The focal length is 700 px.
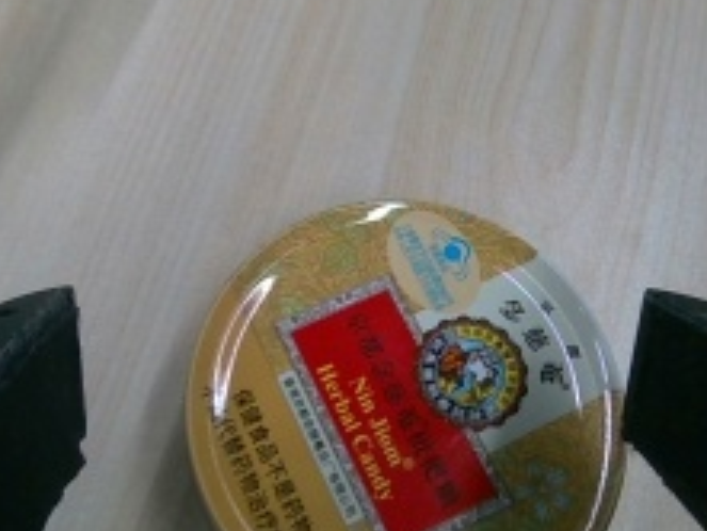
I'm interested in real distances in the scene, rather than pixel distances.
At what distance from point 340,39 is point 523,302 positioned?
8.0 centimetres

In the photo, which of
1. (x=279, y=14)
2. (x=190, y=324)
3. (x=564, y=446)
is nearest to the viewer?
(x=564, y=446)

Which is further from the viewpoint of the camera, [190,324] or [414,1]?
[414,1]

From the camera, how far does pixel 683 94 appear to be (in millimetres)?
170

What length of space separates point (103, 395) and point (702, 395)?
98 millimetres

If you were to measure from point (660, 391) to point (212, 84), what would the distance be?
110mm

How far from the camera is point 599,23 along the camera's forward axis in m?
0.174

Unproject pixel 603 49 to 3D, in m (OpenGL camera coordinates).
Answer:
(0.059, 0.051, -0.172)

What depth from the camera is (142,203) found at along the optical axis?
5.59 inches

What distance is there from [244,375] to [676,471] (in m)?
0.061

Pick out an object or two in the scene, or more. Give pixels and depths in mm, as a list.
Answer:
- round gold candy tin (404,417): 109 mm

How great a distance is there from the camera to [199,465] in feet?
0.336

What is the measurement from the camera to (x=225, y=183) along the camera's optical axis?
0.479 ft

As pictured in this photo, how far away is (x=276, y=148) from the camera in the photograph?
0.150 m

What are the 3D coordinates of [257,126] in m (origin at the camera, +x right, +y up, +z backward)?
(-0.021, 0.030, -0.152)

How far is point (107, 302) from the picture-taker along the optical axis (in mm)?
133

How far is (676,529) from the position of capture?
0.133 m
